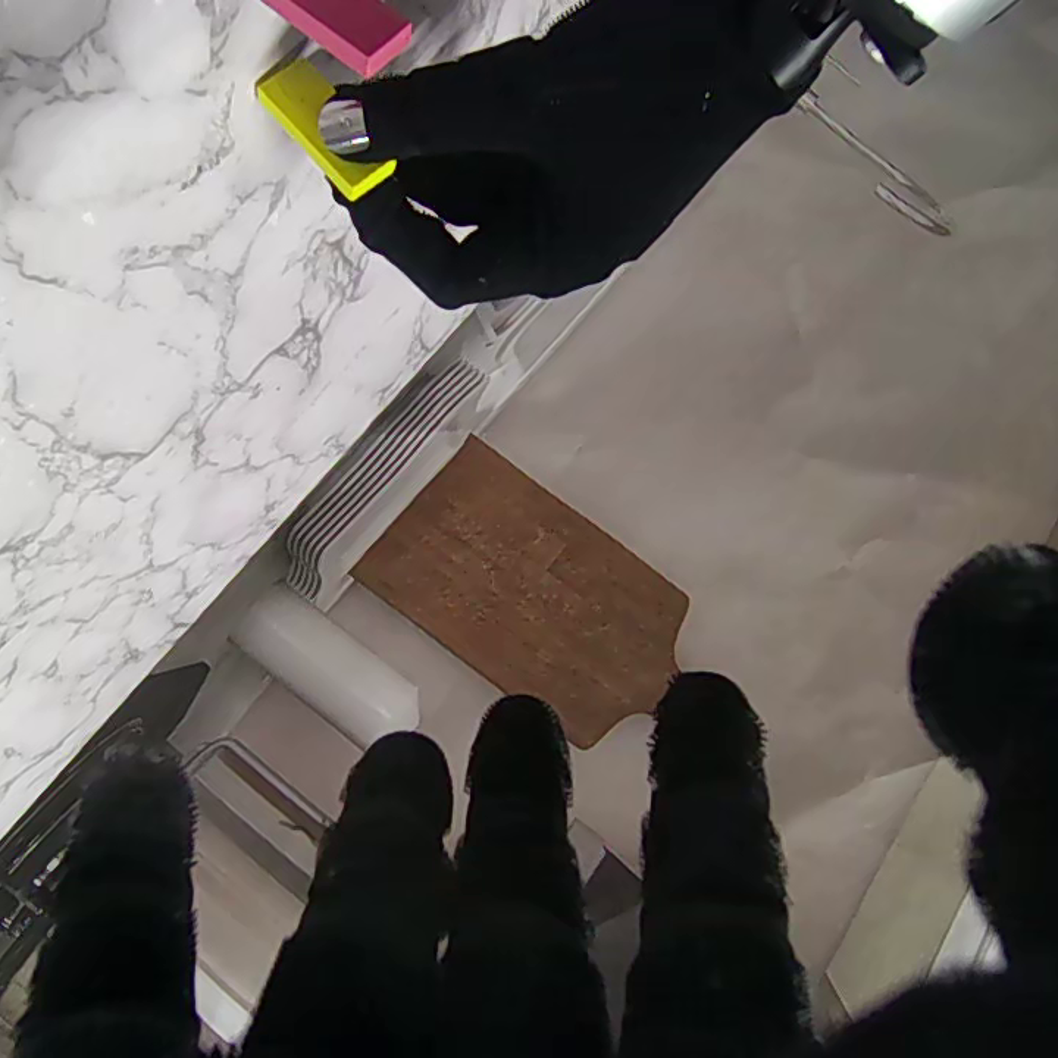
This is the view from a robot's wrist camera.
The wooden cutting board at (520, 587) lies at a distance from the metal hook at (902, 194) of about 59 cm.
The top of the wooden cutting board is 30 cm above the work surface.
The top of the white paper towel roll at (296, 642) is 16 cm above the work surface.
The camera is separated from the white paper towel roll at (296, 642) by 63 cm.
